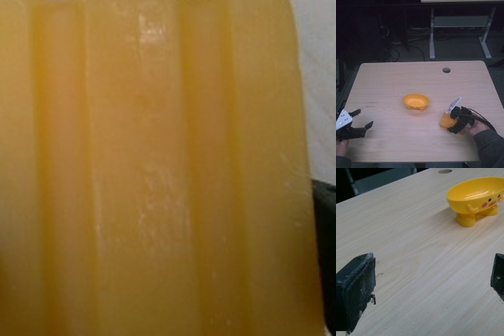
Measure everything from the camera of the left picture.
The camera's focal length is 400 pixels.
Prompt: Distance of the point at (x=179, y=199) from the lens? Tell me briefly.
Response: Looks like 72 mm.

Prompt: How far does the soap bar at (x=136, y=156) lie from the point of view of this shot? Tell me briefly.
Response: Maybe 70 mm.

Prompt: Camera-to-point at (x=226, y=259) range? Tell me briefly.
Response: It's 73 mm away.

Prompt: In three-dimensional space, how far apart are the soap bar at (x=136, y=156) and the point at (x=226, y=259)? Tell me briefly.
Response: Around 24 mm.

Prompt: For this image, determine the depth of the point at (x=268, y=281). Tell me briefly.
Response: Its depth is about 76 mm.

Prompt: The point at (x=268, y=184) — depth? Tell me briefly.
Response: I'd estimate 77 mm.

